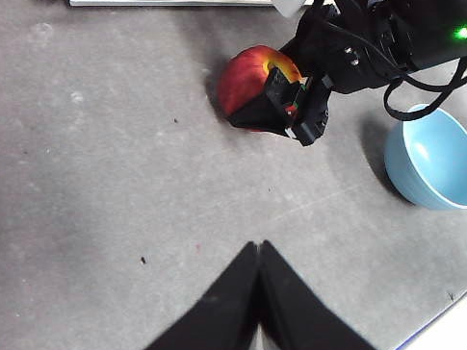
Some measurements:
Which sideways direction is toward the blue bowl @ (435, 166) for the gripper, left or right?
right
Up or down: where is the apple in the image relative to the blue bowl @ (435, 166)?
up
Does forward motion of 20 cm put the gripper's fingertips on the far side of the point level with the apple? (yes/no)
no
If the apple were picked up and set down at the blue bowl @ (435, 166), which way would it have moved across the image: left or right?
right
